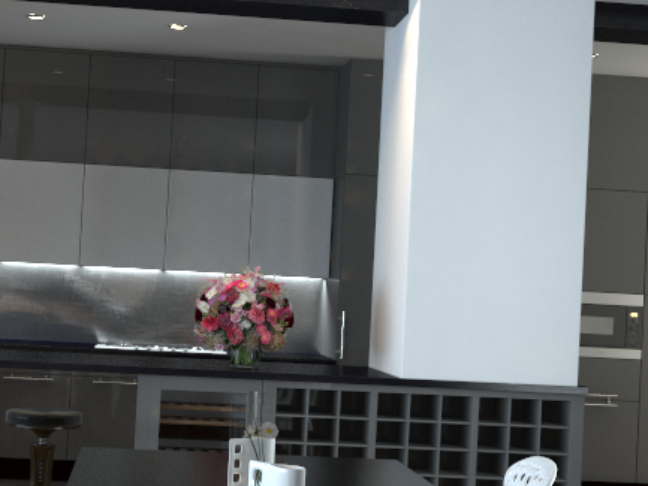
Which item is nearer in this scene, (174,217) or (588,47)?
(588,47)

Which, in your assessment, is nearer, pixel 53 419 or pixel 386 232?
pixel 53 419

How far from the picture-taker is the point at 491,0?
6993 mm

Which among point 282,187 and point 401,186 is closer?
point 401,186

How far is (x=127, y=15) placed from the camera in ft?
26.6

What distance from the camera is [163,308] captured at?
9.73 metres

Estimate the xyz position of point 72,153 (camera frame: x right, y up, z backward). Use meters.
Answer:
(-1.78, 0.63, -9.31)

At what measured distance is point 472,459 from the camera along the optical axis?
6.94 meters

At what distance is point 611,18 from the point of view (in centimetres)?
738

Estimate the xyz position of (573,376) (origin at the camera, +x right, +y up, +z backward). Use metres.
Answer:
(1.30, -0.70, -6.99)

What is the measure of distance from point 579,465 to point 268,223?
329 cm

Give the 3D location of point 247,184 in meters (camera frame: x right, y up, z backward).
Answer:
(-0.55, 0.42, -9.48)

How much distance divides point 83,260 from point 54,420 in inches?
118

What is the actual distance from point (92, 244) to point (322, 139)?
1.81 metres

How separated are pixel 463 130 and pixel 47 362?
245 cm

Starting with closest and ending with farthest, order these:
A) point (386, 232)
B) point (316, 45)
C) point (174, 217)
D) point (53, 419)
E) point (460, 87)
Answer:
1. point (53, 419)
2. point (460, 87)
3. point (386, 232)
4. point (316, 45)
5. point (174, 217)

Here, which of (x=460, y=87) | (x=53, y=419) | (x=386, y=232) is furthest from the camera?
(x=386, y=232)

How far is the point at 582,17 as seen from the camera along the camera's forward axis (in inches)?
278

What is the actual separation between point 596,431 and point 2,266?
4.40 metres

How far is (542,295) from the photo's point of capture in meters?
6.98

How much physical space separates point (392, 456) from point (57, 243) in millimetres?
3275

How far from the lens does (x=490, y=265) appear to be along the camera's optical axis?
22.8 ft

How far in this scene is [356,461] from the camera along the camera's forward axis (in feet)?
16.3
